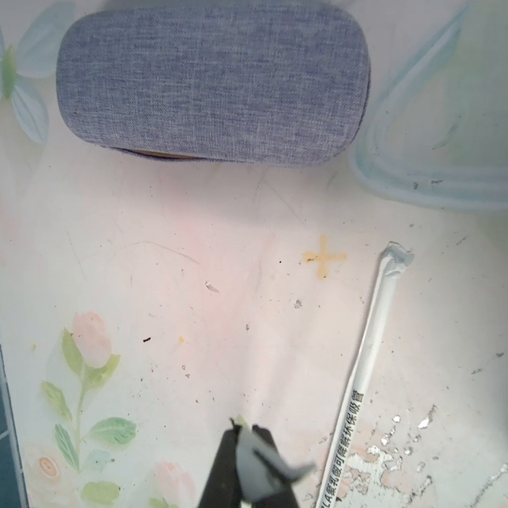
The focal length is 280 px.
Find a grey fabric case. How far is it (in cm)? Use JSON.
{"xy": [238, 83], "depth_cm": 12.7}
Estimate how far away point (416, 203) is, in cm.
14.4
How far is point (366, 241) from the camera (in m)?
0.154
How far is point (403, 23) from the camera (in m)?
0.131
